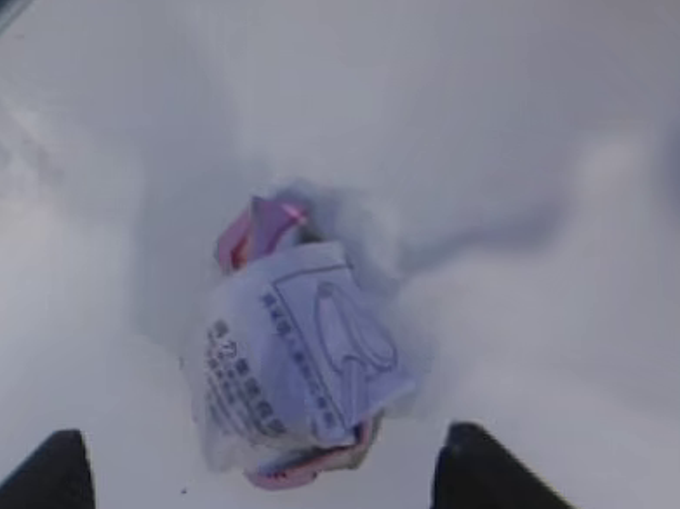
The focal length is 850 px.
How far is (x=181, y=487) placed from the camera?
18.7 centimetres

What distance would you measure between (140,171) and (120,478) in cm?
7.1

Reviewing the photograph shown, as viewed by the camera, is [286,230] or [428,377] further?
[428,377]

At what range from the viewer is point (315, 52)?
0.161 m

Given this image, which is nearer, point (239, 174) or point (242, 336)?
point (242, 336)

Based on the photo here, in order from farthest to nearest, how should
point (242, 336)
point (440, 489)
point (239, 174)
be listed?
point (239, 174) → point (242, 336) → point (440, 489)

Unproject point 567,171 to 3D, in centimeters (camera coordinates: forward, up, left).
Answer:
(16.6, 1.6, -4.3)

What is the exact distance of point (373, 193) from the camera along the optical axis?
0.168 meters

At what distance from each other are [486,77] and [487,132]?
0.034 ft

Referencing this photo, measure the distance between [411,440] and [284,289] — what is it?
0.053 m

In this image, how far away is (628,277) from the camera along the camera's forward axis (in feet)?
0.560

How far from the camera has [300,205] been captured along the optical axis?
16.7cm

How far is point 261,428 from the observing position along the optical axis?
14.7 cm

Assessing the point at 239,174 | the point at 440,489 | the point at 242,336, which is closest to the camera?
the point at 440,489

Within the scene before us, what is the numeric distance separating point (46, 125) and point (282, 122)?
0.047 metres

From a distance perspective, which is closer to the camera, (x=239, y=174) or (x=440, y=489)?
(x=440, y=489)

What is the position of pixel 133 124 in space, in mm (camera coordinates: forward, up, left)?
(166, 26, 41)

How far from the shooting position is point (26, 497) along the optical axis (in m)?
0.093

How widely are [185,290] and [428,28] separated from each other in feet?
0.231

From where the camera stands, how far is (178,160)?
0.167 metres

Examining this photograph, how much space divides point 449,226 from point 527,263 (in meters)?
0.017

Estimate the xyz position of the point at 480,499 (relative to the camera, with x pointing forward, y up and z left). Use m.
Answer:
(0.097, -0.028, -0.016)

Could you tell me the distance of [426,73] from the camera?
162 millimetres
